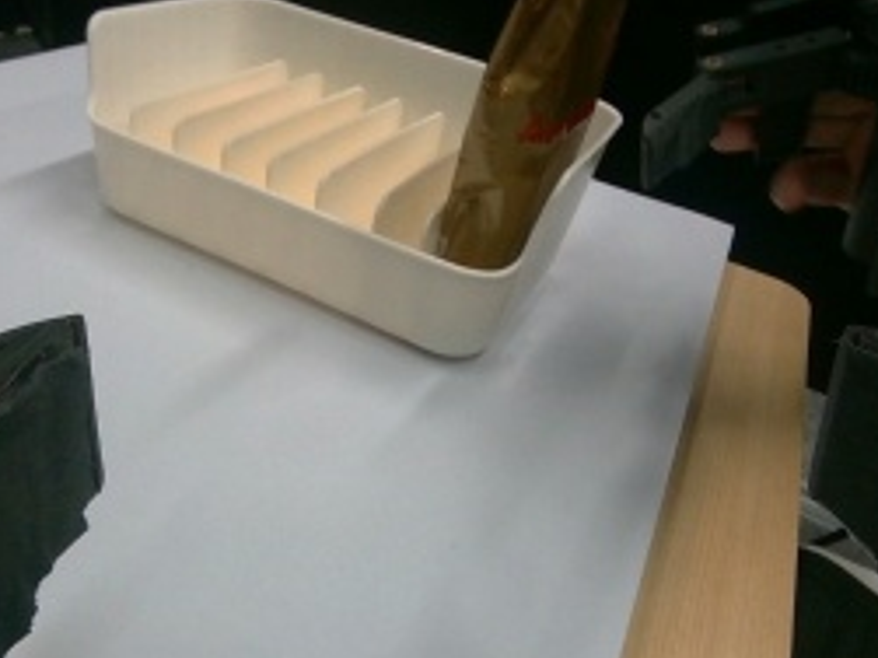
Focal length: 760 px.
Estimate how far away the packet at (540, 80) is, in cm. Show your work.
Actual size ≈ 4.3 cm
Edges: (491, 63), (597, 101)
Size in the image = √((597 − 491)² + (101 − 63)²) = 113 px
Distance from the camera = focal length × actual size / size in the image = 760 × 4.3 / 113 = 28.9 cm
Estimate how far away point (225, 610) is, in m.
0.215
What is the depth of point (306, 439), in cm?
27.7
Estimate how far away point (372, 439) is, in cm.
28.3
